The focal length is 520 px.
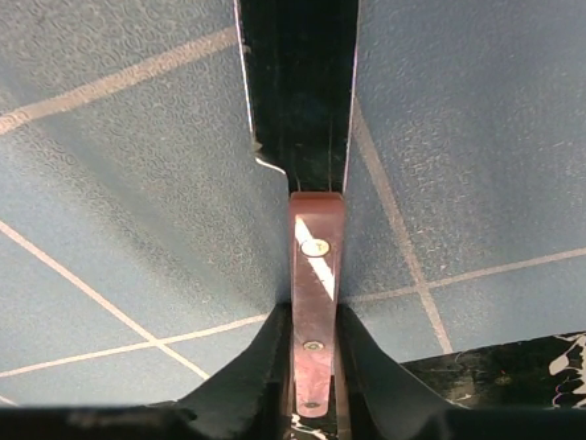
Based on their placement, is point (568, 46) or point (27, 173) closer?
point (568, 46)

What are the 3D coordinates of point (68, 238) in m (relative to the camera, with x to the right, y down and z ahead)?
(-0.052, 0.004, 0.122)

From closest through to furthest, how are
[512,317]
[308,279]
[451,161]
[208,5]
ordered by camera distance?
[208,5], [451,161], [308,279], [512,317]

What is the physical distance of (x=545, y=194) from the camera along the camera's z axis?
0.358ft

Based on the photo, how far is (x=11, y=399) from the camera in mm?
199

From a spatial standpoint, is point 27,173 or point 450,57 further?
point 27,173

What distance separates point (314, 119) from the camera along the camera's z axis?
94 mm

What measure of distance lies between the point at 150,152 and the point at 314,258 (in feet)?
0.136

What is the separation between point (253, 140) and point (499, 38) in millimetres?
46

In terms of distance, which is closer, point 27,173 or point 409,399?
point 409,399

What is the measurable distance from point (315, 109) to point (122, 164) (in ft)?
0.132

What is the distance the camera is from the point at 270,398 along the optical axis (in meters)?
0.083

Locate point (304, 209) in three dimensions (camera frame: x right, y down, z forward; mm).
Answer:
(3, -2, 107)

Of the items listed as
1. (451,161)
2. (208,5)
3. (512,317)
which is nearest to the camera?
(208,5)

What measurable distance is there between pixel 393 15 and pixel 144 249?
7.8 centimetres

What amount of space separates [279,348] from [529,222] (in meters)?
0.064

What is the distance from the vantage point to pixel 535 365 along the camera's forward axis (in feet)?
0.580

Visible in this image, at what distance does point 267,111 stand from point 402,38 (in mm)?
26

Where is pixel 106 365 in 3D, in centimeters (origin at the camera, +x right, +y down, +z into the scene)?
(-6.3, 4.9, 17.5)

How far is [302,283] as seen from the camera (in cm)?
12.4

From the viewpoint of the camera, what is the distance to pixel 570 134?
0.096 meters

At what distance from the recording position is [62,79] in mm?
90

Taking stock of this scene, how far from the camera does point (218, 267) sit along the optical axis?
131 mm
